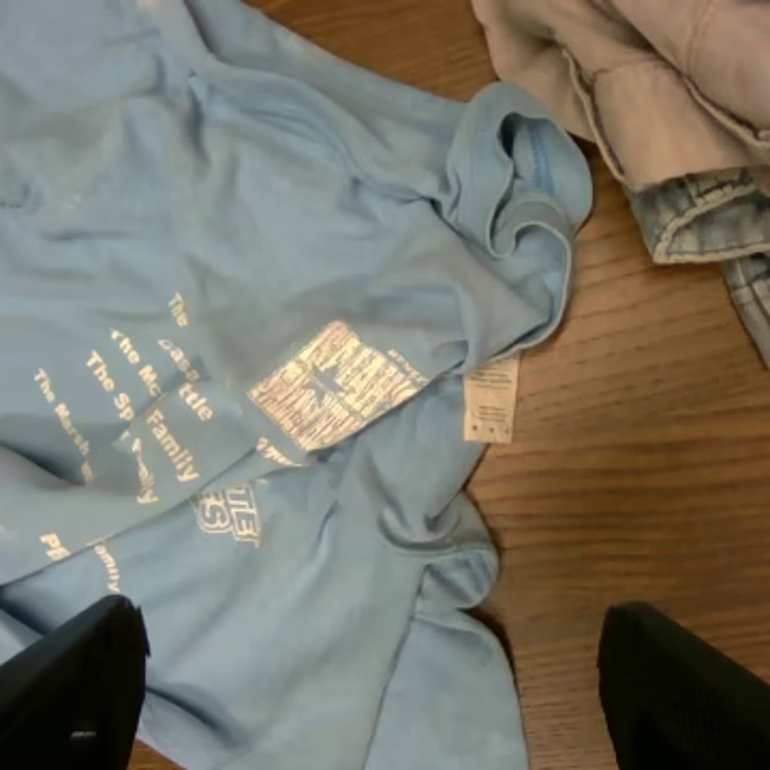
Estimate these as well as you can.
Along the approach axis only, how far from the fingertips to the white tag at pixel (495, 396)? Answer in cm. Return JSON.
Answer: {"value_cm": 19.6}
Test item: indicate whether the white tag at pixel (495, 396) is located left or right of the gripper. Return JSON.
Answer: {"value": "right"}
